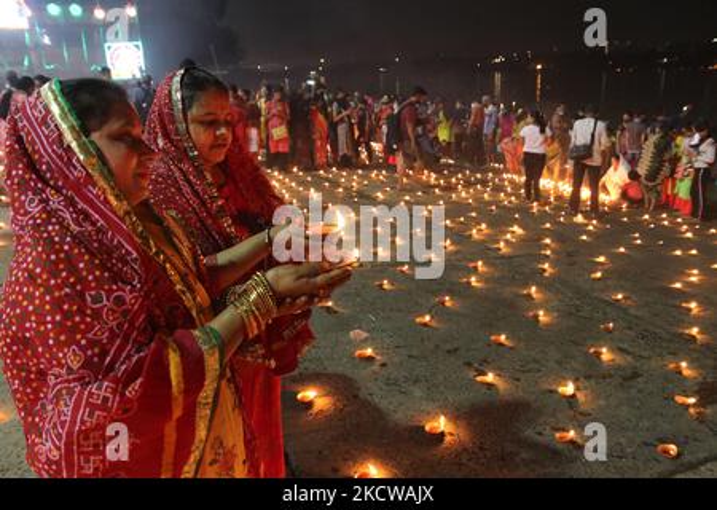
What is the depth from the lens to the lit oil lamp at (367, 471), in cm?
286.9
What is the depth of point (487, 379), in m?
3.882
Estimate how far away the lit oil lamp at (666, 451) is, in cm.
308.7
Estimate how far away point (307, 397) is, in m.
3.589
